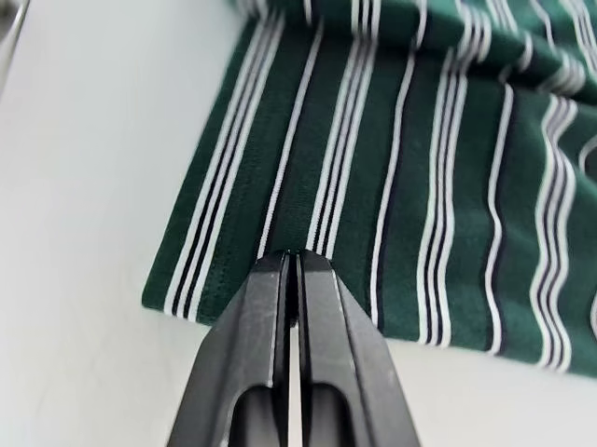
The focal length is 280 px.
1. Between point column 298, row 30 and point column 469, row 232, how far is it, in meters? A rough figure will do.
Around 0.11 m
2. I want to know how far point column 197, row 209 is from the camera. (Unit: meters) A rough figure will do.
Around 0.10 m
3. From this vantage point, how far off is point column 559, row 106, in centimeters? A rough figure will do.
Around 13 cm
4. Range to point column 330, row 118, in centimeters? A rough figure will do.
Around 12 cm
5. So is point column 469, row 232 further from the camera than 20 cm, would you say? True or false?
False
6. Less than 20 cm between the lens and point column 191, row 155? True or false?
True
